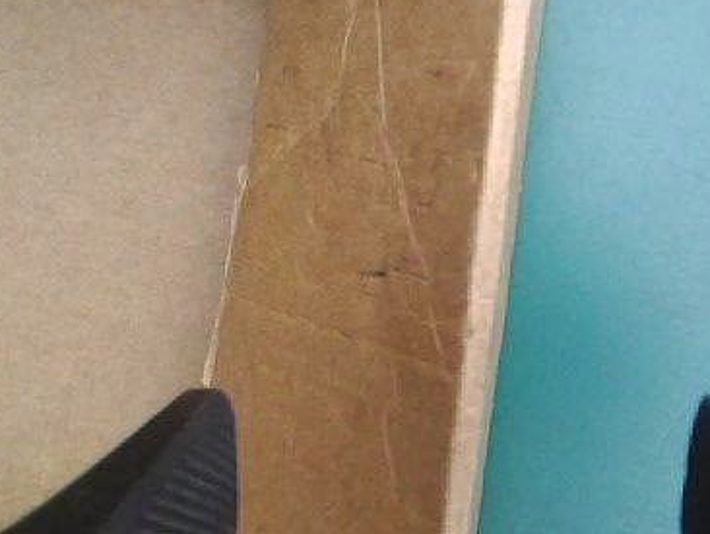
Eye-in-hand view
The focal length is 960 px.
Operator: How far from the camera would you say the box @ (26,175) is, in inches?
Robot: about 10.7 in
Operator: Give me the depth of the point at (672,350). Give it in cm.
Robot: about 25.7 cm
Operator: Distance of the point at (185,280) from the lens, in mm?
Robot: about 266 mm
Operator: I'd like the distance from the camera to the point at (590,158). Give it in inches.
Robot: about 10.2 in
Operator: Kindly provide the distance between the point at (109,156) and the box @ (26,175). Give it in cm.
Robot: about 2.4 cm
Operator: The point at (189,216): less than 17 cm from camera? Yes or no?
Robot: no
